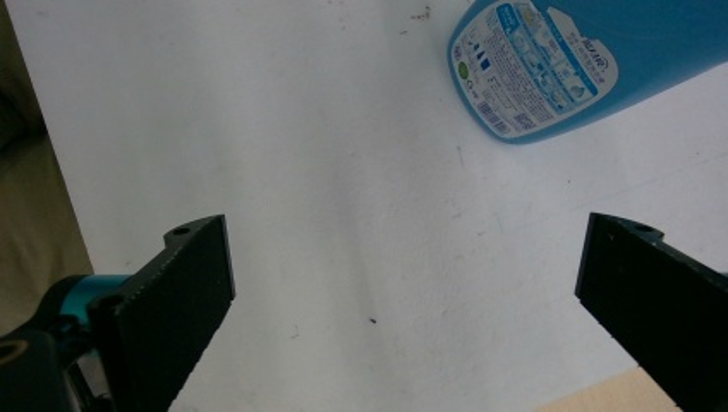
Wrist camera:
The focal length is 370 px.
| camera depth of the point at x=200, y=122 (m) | 0.228 |
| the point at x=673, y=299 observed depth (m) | 0.070 |
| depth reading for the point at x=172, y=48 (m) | 0.227 |
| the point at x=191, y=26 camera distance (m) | 0.229 |
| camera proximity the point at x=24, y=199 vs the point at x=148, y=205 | point at x=148, y=205 |
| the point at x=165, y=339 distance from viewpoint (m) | 0.069 |
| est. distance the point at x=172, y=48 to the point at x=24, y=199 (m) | 0.214 |
